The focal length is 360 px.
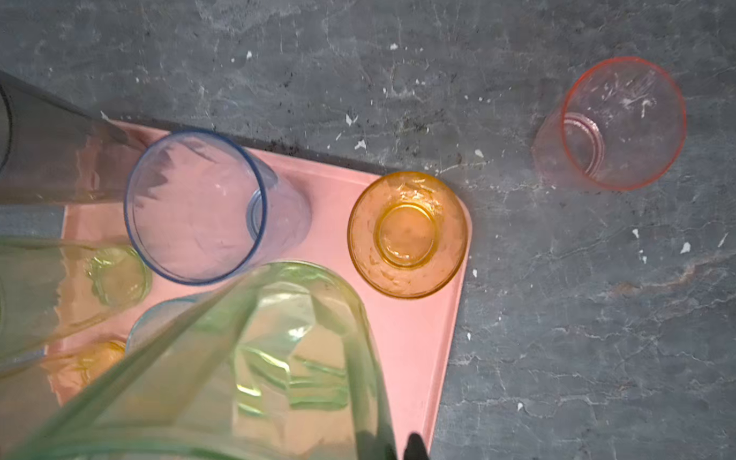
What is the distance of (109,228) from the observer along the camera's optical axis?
0.371 meters

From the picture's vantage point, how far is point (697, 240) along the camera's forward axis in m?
0.311

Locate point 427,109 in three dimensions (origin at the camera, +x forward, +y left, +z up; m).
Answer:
(0.339, -0.057, 0.106)

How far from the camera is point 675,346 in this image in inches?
12.29

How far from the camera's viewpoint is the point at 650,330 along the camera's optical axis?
315 millimetres

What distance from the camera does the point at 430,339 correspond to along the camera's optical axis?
335mm

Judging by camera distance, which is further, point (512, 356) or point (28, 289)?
point (512, 356)

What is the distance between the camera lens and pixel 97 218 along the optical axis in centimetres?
37.2

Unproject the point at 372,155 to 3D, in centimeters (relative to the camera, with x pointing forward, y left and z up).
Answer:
(34.4, -0.5, 6.5)

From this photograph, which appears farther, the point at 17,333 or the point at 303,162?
the point at 303,162

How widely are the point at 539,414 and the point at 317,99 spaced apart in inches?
13.85

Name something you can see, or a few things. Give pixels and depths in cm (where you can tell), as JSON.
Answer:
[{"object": "green glass", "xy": [260, 366]}, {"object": "amber glass", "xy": [407, 232]}, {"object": "tray", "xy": [404, 345], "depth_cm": 33.8}]

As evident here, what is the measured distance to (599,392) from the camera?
1.050 feet

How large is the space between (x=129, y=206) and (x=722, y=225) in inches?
18.55

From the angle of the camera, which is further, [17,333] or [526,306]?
[526,306]

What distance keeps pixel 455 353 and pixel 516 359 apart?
0.190 ft

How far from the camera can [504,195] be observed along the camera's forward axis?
13.02 inches

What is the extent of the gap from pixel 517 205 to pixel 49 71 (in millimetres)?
469
